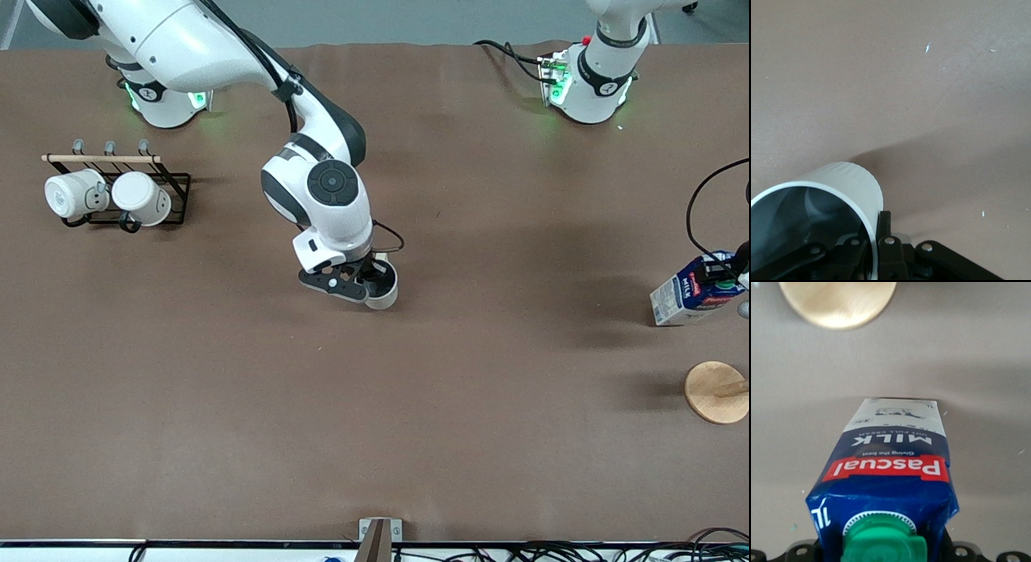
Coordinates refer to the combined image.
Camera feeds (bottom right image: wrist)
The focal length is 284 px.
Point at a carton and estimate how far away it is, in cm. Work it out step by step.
Pixel: (889, 471)
Opposite edges: (806, 500), (957, 500)
Apparent size = 957 - 806 = 151 px
Real size: about 6.5 cm
Distance from the camera = focal length * real size / apparent size = 284 * 6.5 / 151 = 12.2 cm
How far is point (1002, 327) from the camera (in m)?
0.29
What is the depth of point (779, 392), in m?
0.33
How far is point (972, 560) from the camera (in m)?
0.11
